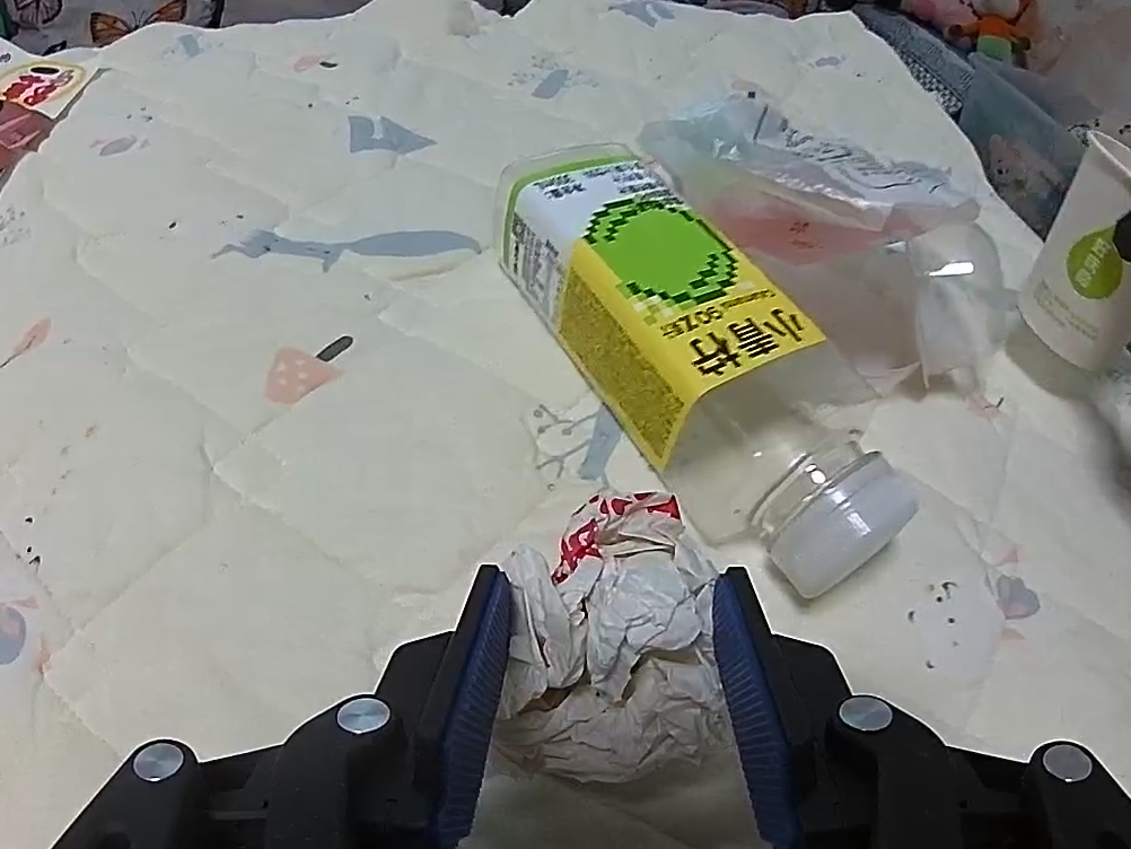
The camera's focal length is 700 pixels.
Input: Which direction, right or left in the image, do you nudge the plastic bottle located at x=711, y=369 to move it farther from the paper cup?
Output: Left.
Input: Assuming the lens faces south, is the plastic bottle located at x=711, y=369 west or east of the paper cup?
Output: East.
